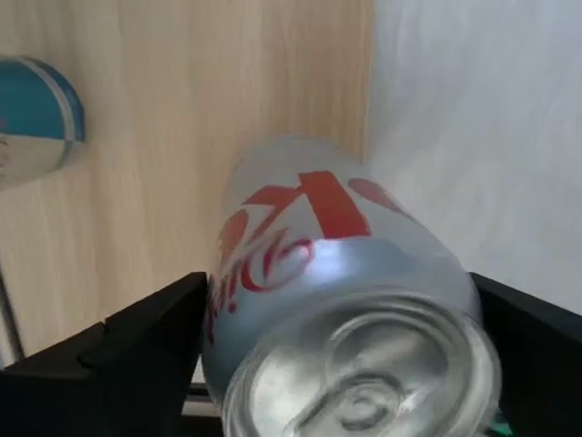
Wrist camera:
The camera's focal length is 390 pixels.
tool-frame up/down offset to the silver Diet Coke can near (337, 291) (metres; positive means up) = 0.019
